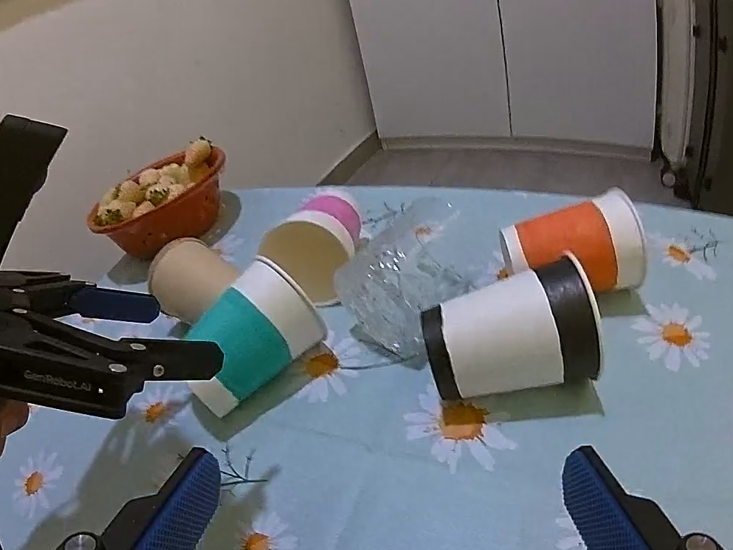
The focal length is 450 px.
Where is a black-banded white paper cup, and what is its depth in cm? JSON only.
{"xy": [531, 329], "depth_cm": 22.2}
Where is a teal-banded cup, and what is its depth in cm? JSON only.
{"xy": [264, 322], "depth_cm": 26.8}
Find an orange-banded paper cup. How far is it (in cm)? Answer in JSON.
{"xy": [600, 229], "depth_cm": 26.4}
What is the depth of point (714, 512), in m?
0.177
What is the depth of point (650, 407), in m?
0.233
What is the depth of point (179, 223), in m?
0.446
